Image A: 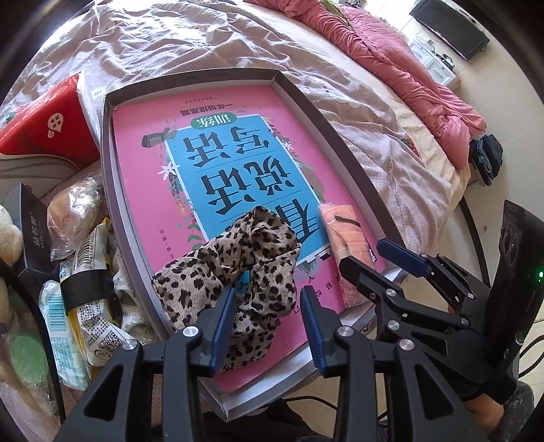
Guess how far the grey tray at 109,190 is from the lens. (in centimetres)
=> 11.1
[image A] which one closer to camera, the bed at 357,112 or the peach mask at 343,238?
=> peach mask
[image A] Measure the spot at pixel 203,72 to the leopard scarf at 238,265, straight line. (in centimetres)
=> 22.3
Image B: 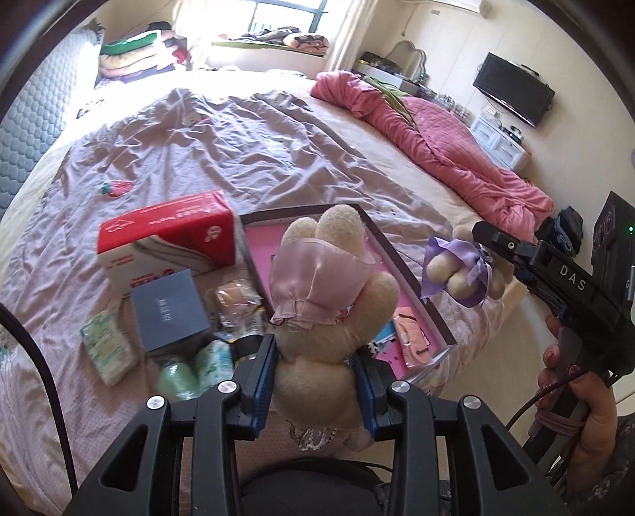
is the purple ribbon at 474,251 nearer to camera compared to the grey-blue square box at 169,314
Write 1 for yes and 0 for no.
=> 1
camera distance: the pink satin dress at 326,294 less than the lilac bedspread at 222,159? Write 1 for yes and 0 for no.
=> 1
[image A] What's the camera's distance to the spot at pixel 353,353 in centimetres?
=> 6.3
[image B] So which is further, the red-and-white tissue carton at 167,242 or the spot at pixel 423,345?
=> spot at pixel 423,345
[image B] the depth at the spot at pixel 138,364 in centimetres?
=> 21.0
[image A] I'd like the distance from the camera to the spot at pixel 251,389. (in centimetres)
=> 12.0
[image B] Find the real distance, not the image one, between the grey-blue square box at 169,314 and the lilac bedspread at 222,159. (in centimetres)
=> 40.1
